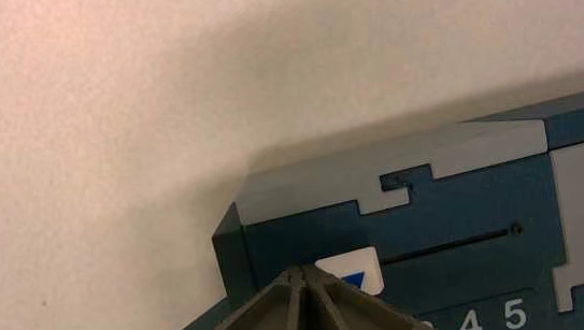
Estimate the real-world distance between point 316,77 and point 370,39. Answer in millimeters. 31
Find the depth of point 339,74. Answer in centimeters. 23.1
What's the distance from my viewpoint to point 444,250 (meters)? 0.149
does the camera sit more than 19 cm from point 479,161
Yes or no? No.
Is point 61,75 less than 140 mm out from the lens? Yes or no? No.
